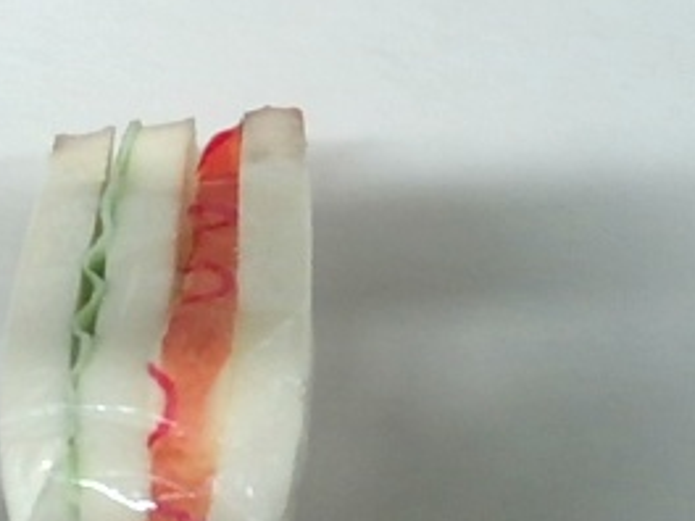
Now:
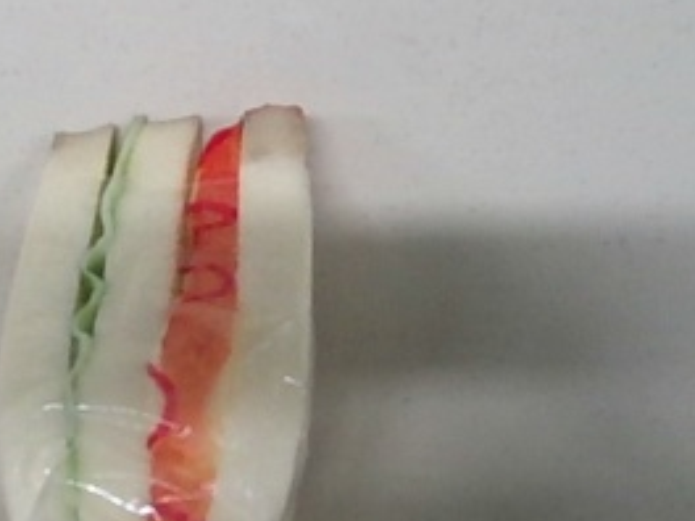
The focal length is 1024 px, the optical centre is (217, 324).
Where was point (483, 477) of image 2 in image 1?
[441, 394]
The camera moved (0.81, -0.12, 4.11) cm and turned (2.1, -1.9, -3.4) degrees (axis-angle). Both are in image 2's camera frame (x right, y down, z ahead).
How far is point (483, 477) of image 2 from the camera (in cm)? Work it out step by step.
Same point in image 1: (441, 394)
Lens distortion: small
With the camera's turn undone = (441, 394) rotated by (-2.1, 1.9, 3.4) degrees = (472, 447)
Parallax in y = 447 − 477 = -30 px
Pixels from centre = 447 − 324 = 123 px
Depth = (focal length × move down − pixels from centre × move ahead) ÷ parallax = (1024 × (-0.12) − 123 × 4.11) ÷ (-30) = (-122.88 − 505.53) ÷ (-30) = -628.41 ÷ (-30) = 20.9 cm
